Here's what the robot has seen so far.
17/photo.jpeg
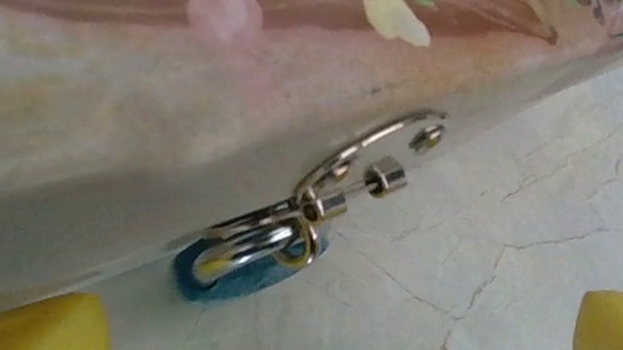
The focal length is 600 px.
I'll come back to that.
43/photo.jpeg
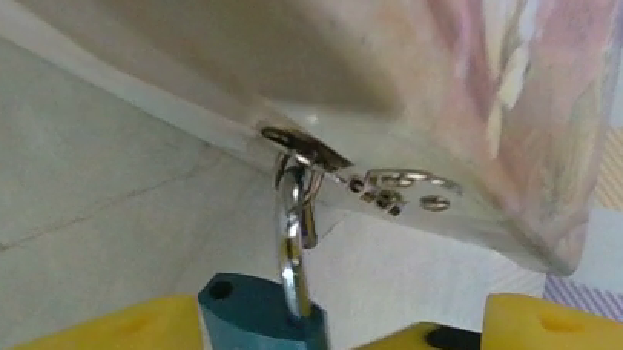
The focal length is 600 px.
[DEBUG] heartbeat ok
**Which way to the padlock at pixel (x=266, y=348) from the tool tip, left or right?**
left

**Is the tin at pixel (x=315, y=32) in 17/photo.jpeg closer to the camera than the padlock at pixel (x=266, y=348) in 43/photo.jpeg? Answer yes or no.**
Yes.

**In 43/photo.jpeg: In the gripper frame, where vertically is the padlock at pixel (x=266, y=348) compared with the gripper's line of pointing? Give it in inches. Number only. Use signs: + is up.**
-0.7

